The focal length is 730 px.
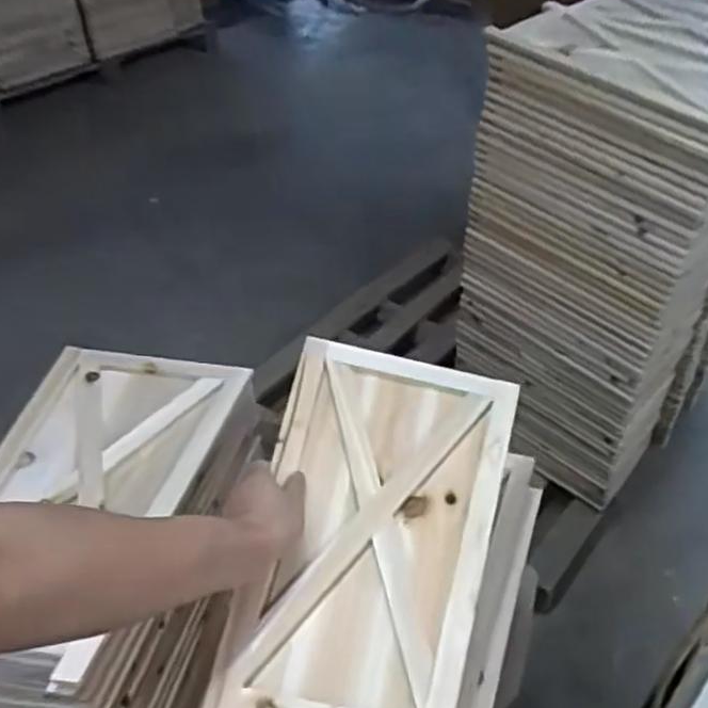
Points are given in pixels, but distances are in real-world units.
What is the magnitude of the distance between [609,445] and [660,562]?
0.382 m

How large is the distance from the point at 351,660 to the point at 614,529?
4.089 feet

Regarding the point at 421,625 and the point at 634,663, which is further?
the point at 634,663

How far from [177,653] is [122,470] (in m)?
0.239

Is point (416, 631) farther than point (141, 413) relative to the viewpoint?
No

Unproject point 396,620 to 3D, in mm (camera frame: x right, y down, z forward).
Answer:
(40, 251, 657)

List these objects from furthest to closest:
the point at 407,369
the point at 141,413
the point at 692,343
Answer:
1. the point at 692,343
2. the point at 141,413
3. the point at 407,369

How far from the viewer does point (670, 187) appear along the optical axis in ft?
3.593

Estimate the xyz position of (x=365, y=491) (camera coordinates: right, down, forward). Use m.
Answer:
(0.014, 0.147, 0.753)

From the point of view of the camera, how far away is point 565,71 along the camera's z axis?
1171 mm

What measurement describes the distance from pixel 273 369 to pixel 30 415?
99.9 cm

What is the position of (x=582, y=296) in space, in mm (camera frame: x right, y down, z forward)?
(429, -101, 1331)

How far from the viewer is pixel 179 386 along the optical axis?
1.012m

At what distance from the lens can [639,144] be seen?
1137mm

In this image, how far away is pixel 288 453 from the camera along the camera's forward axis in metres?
0.763

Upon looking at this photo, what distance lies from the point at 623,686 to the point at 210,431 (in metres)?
1.005

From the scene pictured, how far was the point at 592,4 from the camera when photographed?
1.395m

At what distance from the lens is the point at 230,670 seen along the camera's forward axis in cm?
62.3

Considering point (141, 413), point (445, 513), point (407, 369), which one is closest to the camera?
point (445, 513)

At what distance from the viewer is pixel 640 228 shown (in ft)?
3.833

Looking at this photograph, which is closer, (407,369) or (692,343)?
(407,369)

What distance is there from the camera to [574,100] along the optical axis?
1190mm

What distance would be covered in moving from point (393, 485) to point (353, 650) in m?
0.181
